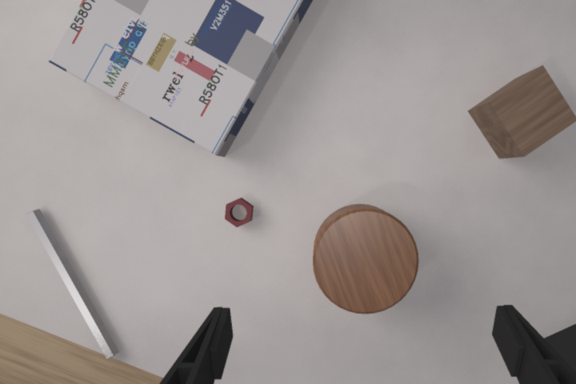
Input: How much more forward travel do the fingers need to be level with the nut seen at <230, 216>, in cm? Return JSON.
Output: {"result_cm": 9}
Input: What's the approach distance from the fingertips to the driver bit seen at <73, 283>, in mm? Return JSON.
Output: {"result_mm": 72}
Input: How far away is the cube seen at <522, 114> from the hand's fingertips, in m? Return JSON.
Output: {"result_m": 0.12}
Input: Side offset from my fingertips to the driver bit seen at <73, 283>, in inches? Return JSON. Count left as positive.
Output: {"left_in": 5}
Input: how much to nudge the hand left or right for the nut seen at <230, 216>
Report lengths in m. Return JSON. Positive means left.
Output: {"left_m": 0.06}
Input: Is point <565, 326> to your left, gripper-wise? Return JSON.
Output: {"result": false}
